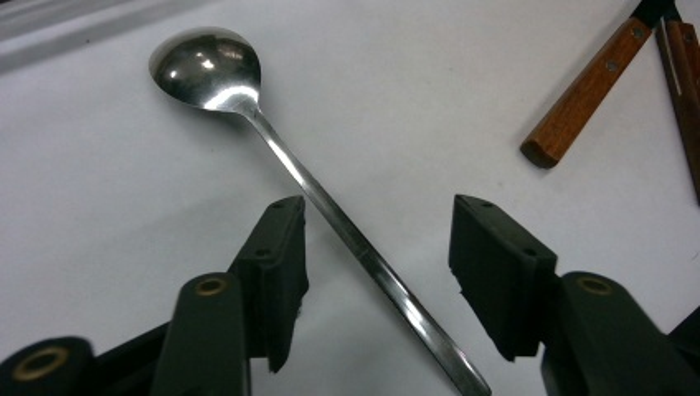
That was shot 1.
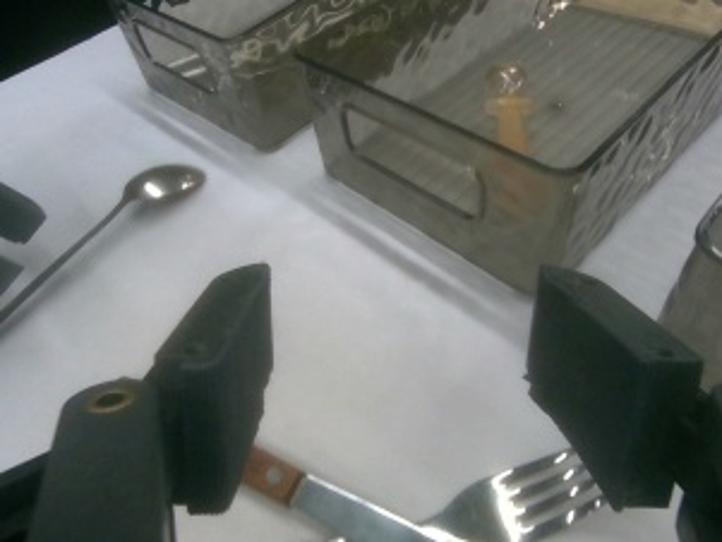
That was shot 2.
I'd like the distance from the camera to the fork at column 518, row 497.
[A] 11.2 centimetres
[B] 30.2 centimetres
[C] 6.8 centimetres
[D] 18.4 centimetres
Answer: D
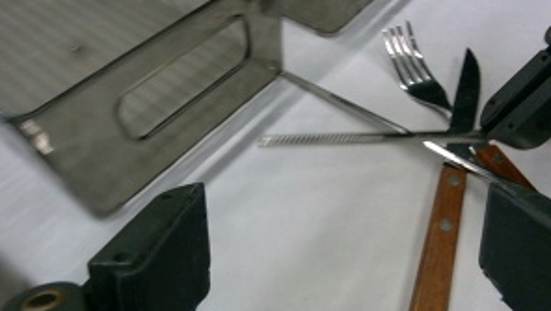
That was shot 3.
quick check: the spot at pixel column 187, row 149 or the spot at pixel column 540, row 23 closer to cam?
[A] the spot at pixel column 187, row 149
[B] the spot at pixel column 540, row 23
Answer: A
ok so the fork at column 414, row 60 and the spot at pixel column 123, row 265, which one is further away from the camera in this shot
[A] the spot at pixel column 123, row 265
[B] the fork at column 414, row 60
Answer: B
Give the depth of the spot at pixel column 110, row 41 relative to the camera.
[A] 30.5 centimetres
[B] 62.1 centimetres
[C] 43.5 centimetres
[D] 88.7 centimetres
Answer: A
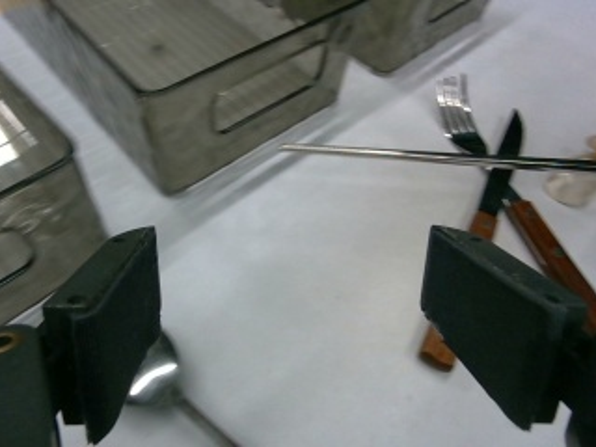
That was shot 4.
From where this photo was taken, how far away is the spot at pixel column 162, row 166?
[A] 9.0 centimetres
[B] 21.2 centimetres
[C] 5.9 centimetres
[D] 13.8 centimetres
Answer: B
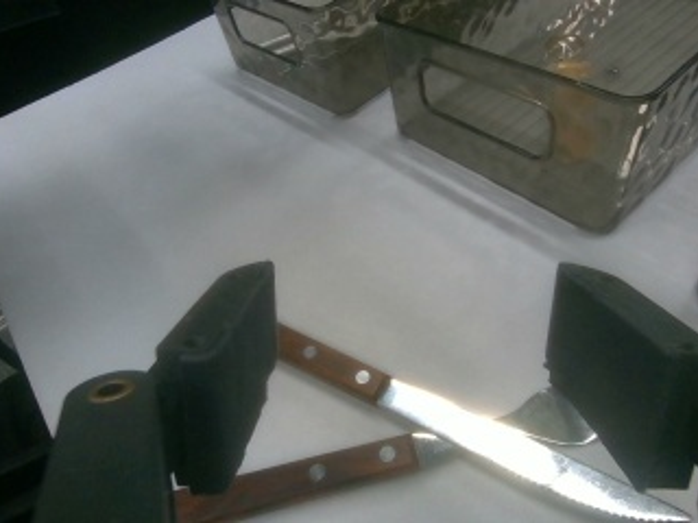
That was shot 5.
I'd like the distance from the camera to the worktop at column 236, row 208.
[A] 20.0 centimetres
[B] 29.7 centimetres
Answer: B
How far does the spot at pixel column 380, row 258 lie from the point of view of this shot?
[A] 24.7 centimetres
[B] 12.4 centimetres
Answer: A
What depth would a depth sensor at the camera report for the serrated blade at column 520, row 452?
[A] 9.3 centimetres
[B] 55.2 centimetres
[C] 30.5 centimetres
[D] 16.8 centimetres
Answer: D
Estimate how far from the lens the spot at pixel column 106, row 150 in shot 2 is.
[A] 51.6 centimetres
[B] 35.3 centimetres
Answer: B
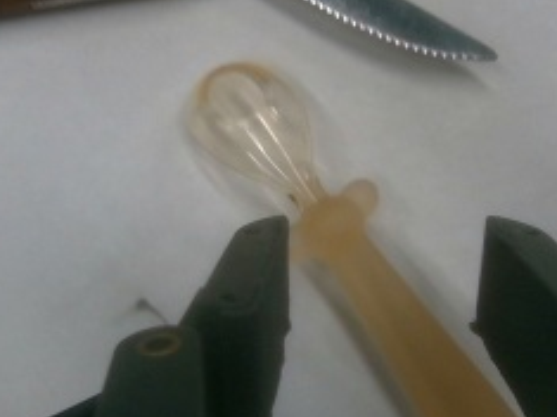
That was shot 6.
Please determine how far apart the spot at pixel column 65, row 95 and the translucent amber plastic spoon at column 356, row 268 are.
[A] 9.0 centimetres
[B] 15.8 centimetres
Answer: A
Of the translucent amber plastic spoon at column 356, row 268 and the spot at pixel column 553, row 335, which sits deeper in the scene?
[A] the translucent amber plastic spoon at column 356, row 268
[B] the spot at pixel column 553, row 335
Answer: A
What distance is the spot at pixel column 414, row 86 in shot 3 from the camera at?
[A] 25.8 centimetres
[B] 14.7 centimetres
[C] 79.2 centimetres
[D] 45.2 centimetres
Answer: A
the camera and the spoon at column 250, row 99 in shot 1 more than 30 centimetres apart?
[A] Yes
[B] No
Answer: B
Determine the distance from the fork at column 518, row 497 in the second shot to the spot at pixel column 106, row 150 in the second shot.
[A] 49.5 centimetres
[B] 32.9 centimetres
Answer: B
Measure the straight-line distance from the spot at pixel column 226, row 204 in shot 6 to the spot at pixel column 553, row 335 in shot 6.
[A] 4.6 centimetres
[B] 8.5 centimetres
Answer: B
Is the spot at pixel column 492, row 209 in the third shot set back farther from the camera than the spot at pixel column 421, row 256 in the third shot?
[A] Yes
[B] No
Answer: B
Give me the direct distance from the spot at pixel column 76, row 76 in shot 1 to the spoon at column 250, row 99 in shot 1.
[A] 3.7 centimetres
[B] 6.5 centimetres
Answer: B
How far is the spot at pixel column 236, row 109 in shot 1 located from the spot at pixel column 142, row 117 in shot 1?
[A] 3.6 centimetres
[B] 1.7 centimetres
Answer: A
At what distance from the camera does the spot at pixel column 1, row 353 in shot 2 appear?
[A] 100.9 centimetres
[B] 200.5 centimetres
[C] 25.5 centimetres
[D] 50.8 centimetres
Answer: C
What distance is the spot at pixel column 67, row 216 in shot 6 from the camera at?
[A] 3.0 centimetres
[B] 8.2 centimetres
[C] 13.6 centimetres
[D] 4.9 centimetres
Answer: C
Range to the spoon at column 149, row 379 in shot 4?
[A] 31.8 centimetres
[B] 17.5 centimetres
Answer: B
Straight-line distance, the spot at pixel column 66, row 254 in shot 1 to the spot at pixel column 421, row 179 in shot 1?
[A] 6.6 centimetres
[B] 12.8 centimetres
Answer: B
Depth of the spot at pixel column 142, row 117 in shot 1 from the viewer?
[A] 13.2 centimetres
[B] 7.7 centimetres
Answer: A
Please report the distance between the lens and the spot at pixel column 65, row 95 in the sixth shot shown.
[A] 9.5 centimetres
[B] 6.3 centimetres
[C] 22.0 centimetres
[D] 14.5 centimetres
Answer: D
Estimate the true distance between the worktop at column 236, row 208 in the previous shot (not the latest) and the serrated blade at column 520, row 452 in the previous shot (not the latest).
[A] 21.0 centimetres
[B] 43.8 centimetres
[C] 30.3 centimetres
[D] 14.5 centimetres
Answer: A
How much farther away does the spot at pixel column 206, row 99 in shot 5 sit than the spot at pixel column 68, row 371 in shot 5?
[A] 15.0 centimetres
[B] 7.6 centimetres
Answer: A
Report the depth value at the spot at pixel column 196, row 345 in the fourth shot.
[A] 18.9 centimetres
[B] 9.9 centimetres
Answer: A
